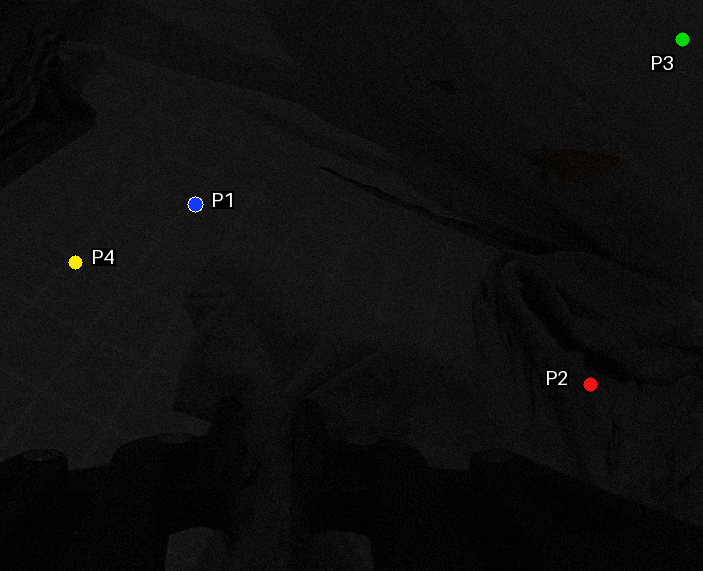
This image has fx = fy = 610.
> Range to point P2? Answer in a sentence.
The depth at point P2 is 0.397 m.
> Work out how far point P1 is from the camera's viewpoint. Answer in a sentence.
The estimated depth of point P1 from the camera is 0.436 m.
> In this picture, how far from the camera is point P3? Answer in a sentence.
The range from the camera to point P3 is 0.393 m.
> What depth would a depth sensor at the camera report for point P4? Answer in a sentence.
The depth at point P4 is 0.357 m.
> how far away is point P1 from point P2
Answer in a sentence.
The real-world distance between point P2 and point P1 is approximately 0.310 m.
